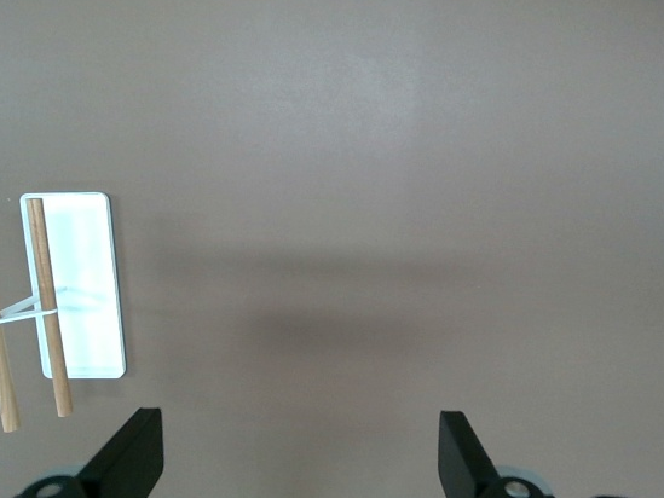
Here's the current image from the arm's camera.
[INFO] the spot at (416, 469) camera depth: 63.5 cm
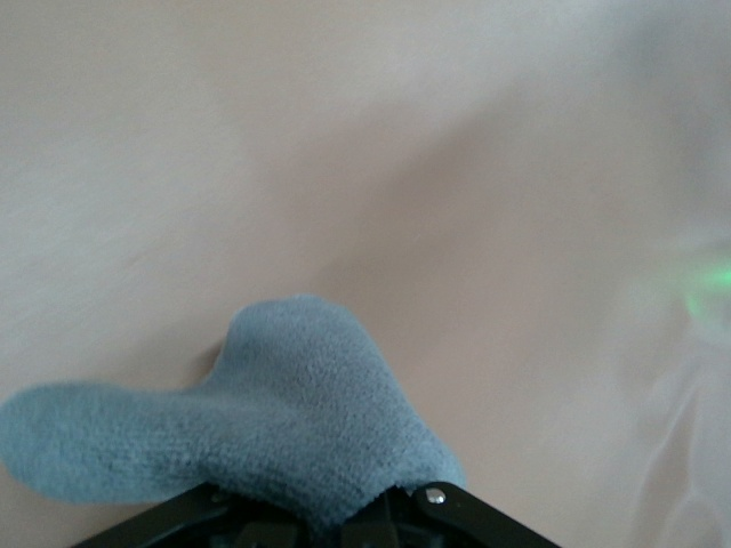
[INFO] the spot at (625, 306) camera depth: 58.2 cm
